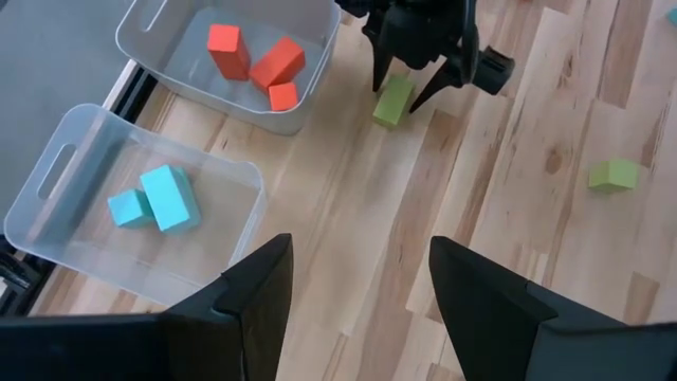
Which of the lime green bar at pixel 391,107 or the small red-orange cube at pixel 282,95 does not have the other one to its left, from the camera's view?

The small red-orange cube.

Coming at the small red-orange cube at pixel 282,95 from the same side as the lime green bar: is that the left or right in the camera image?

Right.

